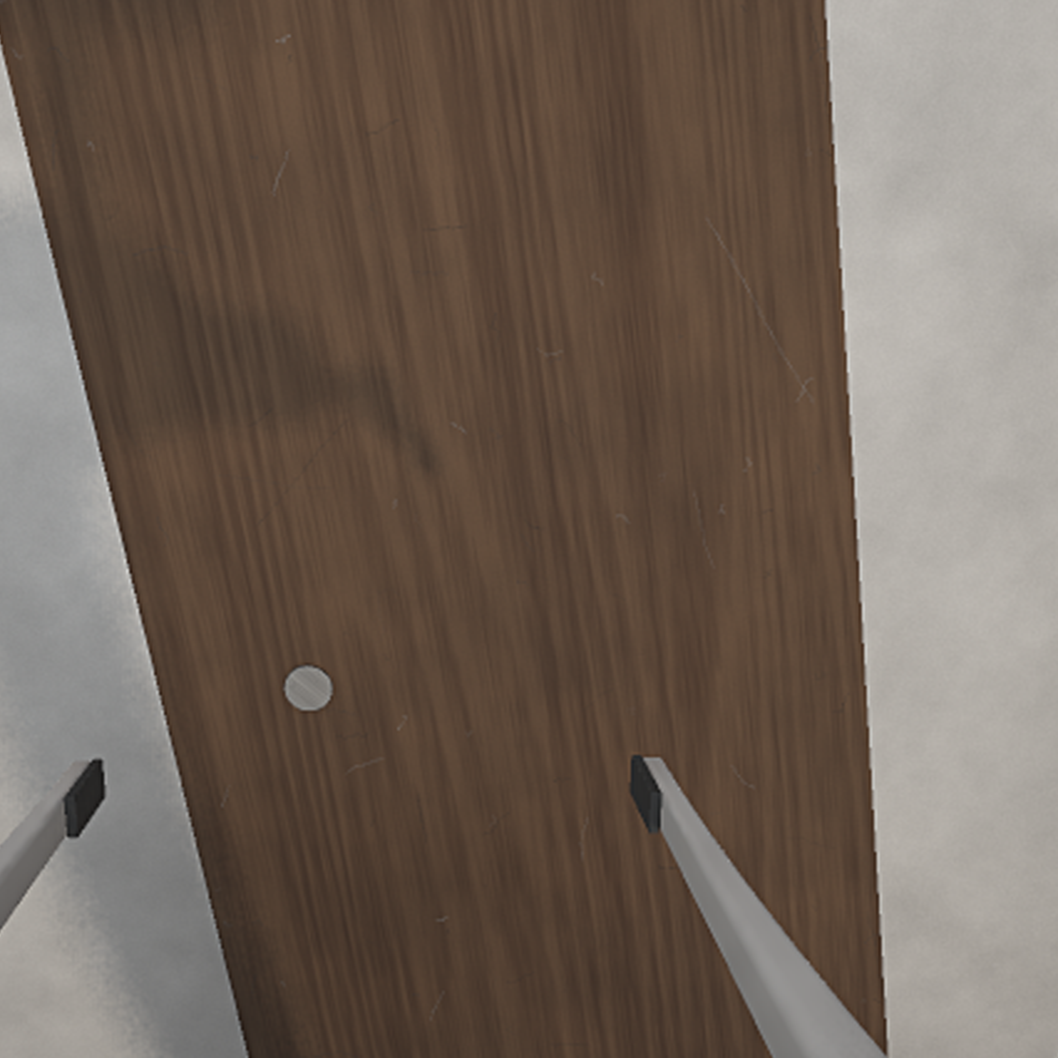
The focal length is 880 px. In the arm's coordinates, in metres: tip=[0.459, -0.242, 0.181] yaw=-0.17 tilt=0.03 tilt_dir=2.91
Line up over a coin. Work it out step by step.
Coin: at (309, 686)
Going straight down, the gripper lands at: (403, 564)
Gap right in the picture ≈ -0.039 m
Gap up in the picture ≈ -0.050 m
Picture right, in the arm's axes = (cos(yaw), sin(yaw)) = (cos(-0.17), sin(-0.17)) = (0.986, -0.169)
Picture up, in the arm's axes = (-sin(yaw), cos(yaw)) = (0.169, 0.986)
Move = gap right × picture right + gap up × picture up = -0.039 × (0.986, -0.169) + (-0.050) × (0.169, 0.986) = (-0.047, -0.043) m
Goal = tip + move = (0.459, -0.242) + (-0.047, -0.043) = (0.412, -0.285) m
Distance to move = √((-0.047)² + (-0.043)²) = 0.064 m
Lined up to begin with (within 0.02 m)? 0.064 ≥ 0.02, so no
